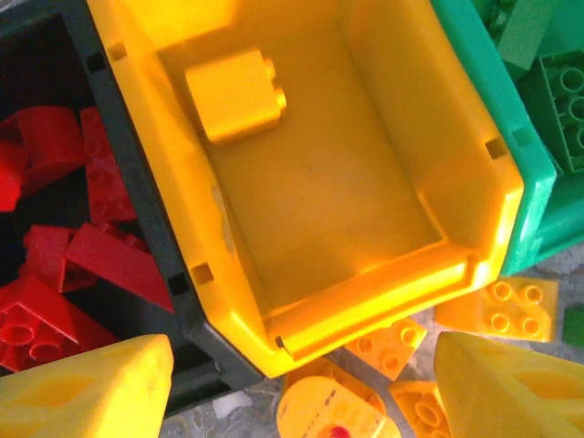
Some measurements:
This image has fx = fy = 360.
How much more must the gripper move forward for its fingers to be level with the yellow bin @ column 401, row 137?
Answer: 12.0 centimeters more.
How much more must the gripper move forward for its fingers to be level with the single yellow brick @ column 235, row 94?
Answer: 11.6 centimeters more.
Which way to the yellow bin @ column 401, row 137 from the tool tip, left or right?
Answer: Easy: right.
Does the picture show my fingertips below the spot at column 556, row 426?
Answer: No.
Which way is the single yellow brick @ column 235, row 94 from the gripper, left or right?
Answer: My answer: left.
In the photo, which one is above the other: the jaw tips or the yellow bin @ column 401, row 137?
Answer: In the photo, the yellow bin @ column 401, row 137 is above the jaw tips.
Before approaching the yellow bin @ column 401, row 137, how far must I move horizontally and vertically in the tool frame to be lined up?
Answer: To center the yellow bin @ column 401, row 137 on the tool axis, the gripper moves 5.3 centimeters to the right and 3.0 centimeters up.
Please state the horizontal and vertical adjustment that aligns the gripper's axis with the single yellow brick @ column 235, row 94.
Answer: It's 3.3 centimeters to the left and 5.1 centimeters up in the gripper's frame.
